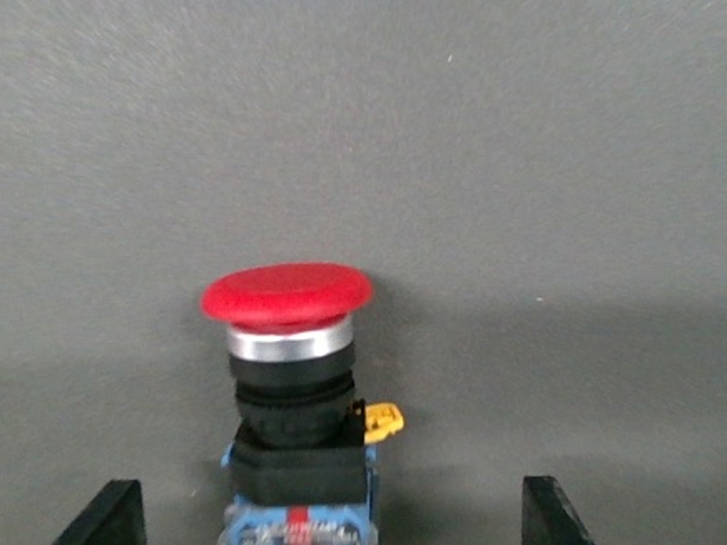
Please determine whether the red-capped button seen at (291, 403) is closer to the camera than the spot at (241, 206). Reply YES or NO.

YES.

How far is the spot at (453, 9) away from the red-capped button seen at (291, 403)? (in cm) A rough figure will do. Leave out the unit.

10

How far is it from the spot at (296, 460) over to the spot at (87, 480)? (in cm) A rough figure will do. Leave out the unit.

7

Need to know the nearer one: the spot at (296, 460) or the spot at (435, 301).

spot at (296, 460)

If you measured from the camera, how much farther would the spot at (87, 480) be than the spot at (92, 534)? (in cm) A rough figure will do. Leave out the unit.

5

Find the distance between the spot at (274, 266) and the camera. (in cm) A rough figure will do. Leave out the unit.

17

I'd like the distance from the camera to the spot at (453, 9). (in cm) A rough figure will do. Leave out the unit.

16

